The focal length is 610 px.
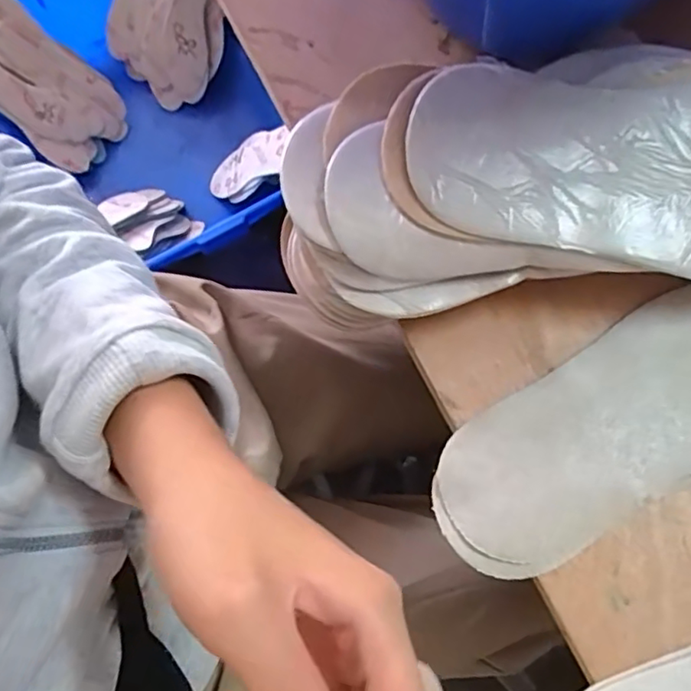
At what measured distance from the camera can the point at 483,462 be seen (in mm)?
299

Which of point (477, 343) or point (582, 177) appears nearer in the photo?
point (582, 177)

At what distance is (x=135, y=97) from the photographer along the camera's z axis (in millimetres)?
1201

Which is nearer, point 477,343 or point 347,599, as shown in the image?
point 347,599

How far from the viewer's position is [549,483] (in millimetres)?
291

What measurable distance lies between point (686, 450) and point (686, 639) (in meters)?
0.092

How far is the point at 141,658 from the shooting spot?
346 mm

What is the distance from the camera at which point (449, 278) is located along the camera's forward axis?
11.83 inches

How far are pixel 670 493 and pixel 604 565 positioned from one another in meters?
0.050

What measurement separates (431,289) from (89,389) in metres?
0.162

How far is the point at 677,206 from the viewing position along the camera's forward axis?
0.293 meters

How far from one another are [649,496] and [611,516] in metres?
0.022

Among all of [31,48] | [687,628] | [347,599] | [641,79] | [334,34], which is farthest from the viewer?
[31,48]

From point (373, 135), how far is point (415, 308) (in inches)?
3.24

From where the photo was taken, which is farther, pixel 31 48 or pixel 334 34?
pixel 31 48

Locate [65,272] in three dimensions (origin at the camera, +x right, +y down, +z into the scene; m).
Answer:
(-0.117, -0.029, 0.268)

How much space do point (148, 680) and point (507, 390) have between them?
27.7 cm

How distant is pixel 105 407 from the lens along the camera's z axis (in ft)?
0.727

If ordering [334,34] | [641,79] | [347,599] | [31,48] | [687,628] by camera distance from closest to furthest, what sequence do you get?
[347,599] < [687,628] < [641,79] < [334,34] < [31,48]

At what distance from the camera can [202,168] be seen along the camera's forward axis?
114.6cm

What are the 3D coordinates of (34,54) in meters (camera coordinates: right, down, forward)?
(-0.511, -0.469, 1.107)

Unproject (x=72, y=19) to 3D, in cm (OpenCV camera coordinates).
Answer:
(-46.4, -54.5, 115.3)

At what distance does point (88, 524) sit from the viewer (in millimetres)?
264
